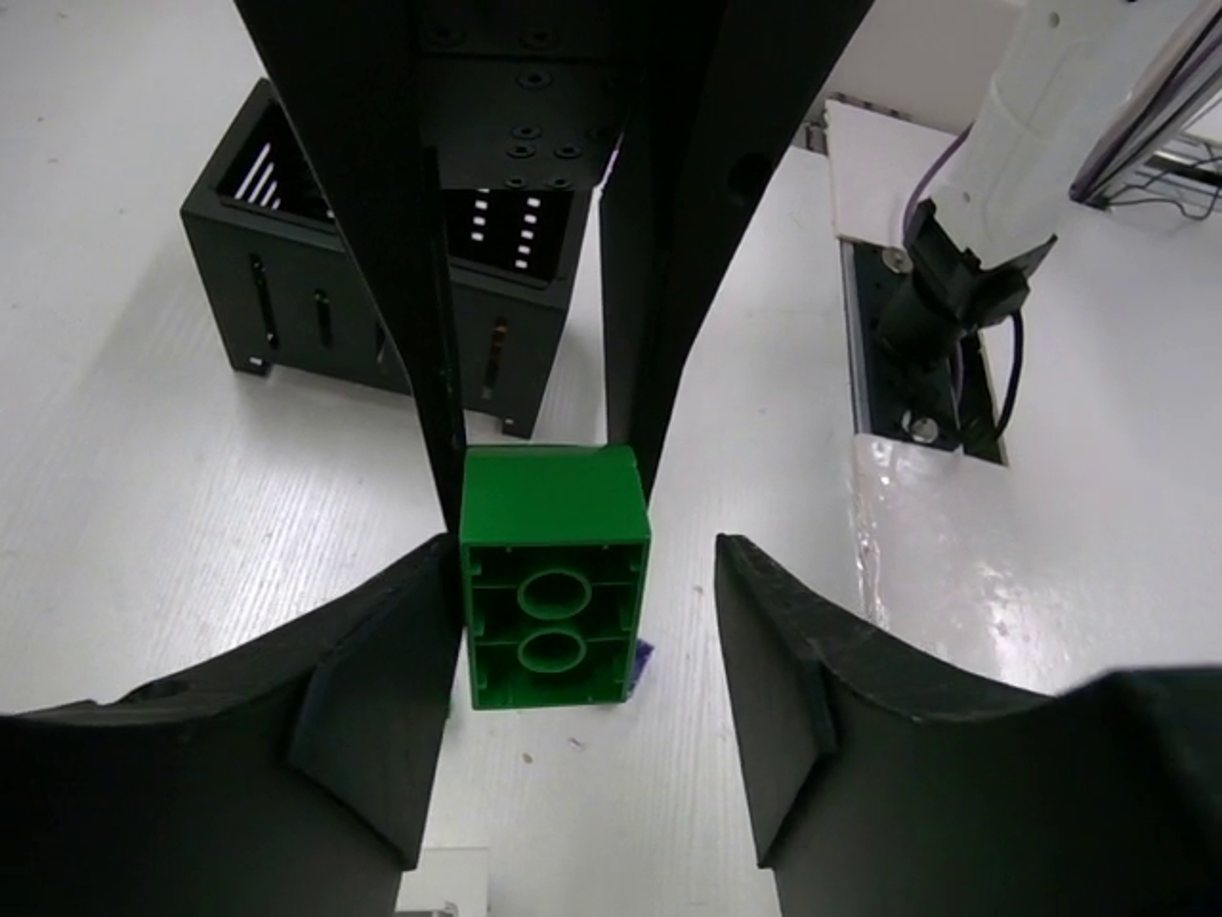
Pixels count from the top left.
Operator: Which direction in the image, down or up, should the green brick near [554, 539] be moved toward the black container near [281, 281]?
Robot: Up
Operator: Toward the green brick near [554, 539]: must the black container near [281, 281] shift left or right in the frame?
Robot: Right
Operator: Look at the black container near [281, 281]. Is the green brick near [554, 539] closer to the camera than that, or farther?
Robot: Closer
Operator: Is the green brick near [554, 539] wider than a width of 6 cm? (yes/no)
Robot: No
